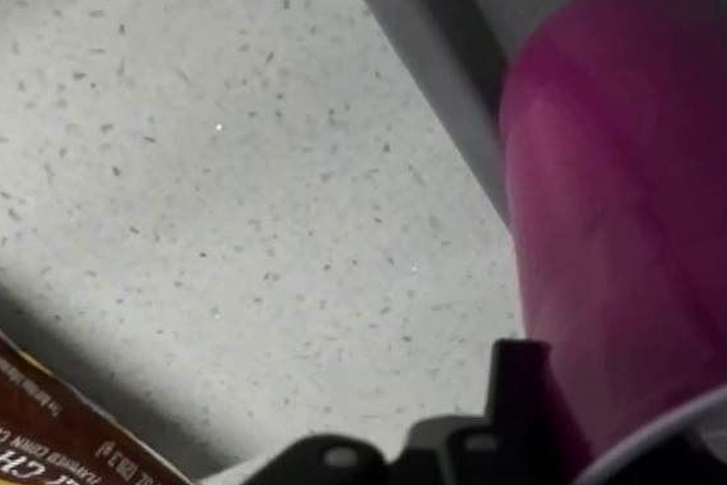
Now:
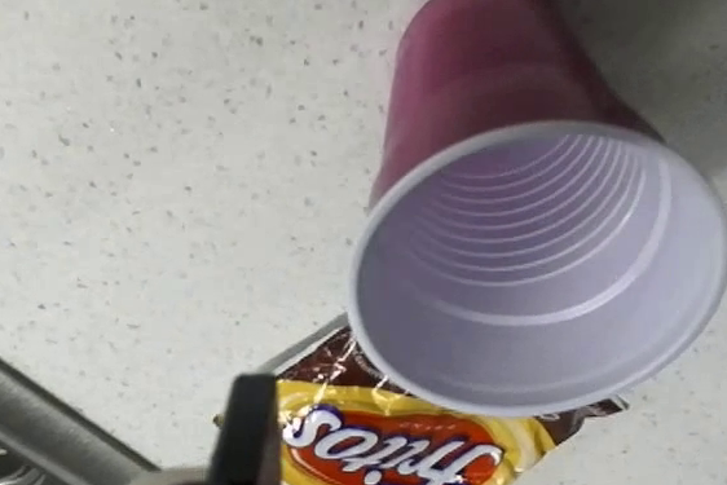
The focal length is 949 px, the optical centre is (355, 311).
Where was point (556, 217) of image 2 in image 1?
moved
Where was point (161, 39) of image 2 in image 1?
out of view
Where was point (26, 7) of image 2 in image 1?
out of view
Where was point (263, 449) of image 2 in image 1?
on the gripper
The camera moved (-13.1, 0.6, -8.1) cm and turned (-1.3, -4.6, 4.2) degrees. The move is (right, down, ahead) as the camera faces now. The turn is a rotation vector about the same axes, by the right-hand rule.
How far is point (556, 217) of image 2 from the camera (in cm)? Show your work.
Same point in image 1: it moved, so can't triangulate
Estimated depth ≈ 26.6 cm
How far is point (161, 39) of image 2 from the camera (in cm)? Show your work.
Same point in image 1: out of view, so can't triangulate
Estimated depth ≈ 31.5 cm
